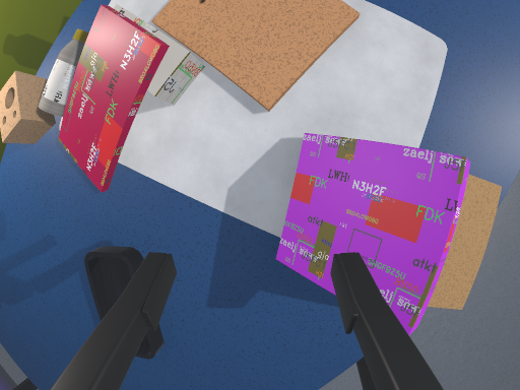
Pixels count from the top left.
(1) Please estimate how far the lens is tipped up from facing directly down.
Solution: 10 degrees
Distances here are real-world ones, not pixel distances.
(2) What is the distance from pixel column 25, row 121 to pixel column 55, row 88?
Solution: 5.9 cm
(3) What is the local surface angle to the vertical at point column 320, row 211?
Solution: 46 degrees
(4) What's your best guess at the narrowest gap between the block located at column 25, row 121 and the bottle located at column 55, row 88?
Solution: 1.0 cm
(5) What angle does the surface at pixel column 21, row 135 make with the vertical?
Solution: 0 degrees
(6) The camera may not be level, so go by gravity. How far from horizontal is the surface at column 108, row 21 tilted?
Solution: 19 degrees
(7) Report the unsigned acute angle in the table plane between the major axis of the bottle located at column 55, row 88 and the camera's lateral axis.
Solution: 62 degrees
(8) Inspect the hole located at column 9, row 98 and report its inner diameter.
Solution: 2.9 cm
